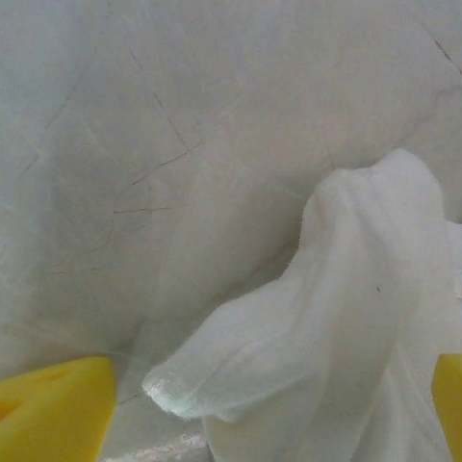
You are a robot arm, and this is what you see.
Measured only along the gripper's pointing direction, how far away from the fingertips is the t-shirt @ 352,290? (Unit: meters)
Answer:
0.011 meters.
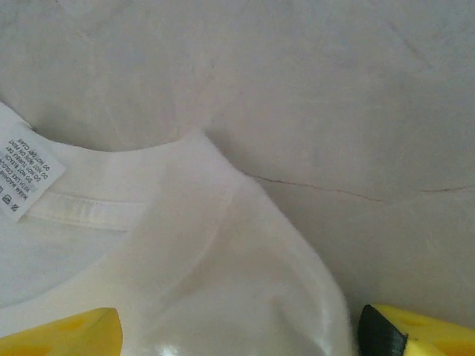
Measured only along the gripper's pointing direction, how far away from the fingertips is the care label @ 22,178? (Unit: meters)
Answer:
0.054 meters.
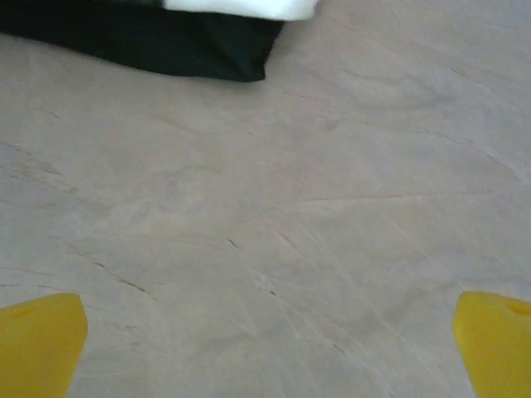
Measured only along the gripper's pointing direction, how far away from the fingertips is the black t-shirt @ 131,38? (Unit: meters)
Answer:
0.147 meters.
